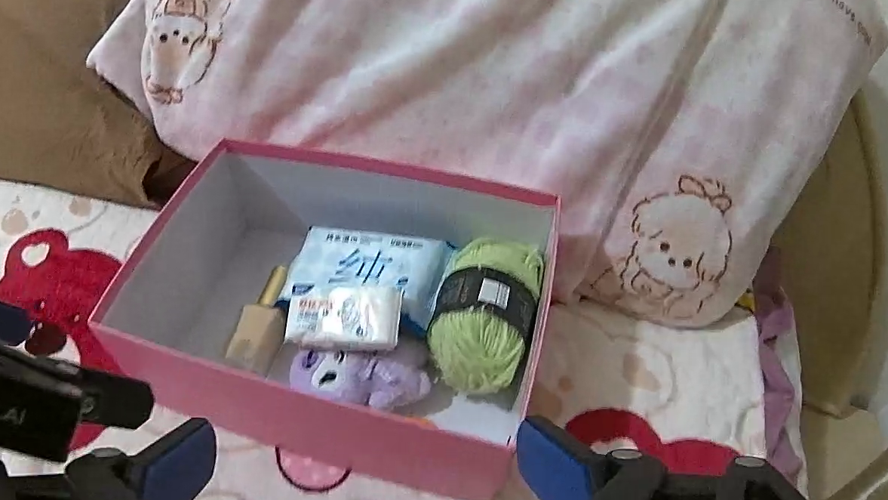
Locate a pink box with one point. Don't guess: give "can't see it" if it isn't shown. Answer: (295,411)
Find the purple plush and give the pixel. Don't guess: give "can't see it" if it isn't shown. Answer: (357,375)
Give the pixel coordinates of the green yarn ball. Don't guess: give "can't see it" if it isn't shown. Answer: (482,318)
